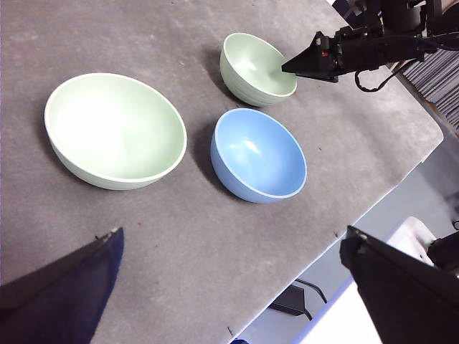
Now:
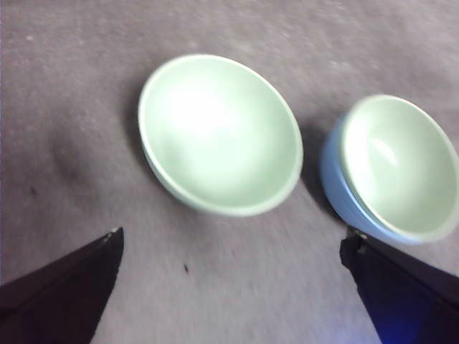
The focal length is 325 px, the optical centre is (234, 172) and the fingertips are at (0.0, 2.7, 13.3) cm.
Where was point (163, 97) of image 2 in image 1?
[65, 106]
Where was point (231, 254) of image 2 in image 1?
[137, 225]
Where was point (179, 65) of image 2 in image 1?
[75, 82]
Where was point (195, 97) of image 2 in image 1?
[94, 107]
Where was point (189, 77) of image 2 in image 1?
[86, 91]
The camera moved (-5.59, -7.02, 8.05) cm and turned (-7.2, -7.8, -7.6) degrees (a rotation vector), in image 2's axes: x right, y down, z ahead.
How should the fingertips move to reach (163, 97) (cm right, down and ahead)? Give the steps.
In image 1: (65, 106)
Lens distortion: small
Corrected for the turn = (65, 106) rotated by (7.2, 7.8, 7.6) degrees = (125, 49)
Parallax in y = 49 − 97 = -48 px
Pixels from centre = 49 − 172 = -123 px
Depth = (focal length × move down − pixels from centre × move ahead) / parallax = (325 × (-7.02) − (-123) × 8.05) / (-48) = (-2281.5 − (-990.15)) / (-48) = -1291.35 / (-48) = 26.9 cm
Right of the camera = (x − centre x) × depth / focal length = (163 − 234) × 26.9 / 325 = -5.9 cm
Down from the camera = (y − centre y) × depth / focal length = (97 − 172) × 26.9 / 325 = -6.2 cm
Offset = (right, down, depth) − fingertips = (-5.9, -6.2, 26.9) − (0.0, 2.7, 13.3) = (-5.9, -8.9, 13.6) cm
If I closed now, would that point be between the fingertips? no
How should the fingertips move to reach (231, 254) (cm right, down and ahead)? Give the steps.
In image 1: (137, 225)
Lens distortion: small
Corrected for the turn = (137, 225) rotated by (7.2, 7.8, 7.6) degrees = (181, 173)
Parallax in y = 173 − 254 = -81 px
Pixels from centre = 173 − 172 = 1 px
Depth = (focal length × move down − pixels from centre × move ahead) / parallax = (325 × (-7.02) − 1 × 8.05) / (-81) = (-2281.5 − 8.05) / (-81) = -2289.55 / (-81) = 28.3 cm
Right of the camera = (x − centre x) × depth / focal length = (231 − 234) × 28.3 / 325 = -0.3 cm
Down from the camera = (y − centre y) × depth / focal length = (254 − 172) × 28.3 / 325 = 7.1 cm
Offset = (right, down, depth) − fingertips = (-0.3, 7.1, 28.3) − (0.0, 2.7, 13.3) = (-0.3, 4.4, 15.0) cm
If I closed now, would that point be between the fingertips? no
